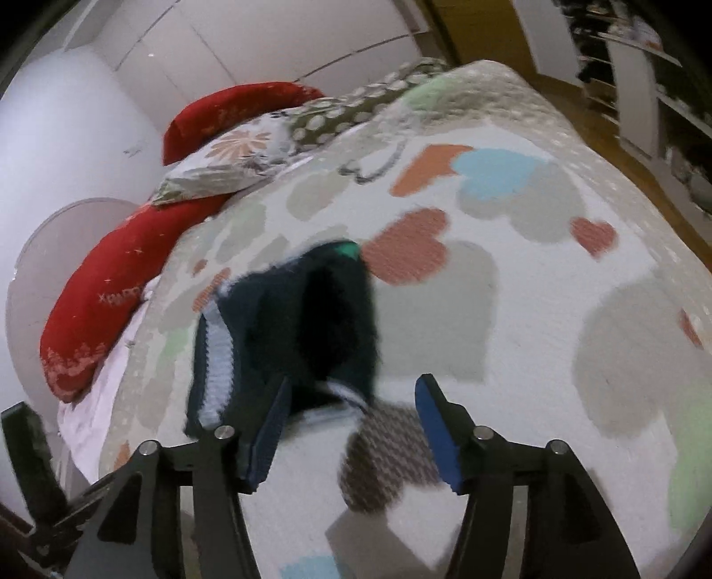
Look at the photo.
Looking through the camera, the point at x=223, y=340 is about 20.9 centimetres away.
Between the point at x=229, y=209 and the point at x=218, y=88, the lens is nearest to the point at x=229, y=209.
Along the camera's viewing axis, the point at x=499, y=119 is 27.7 centimetres out.
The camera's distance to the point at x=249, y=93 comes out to 61.1 centimetres.
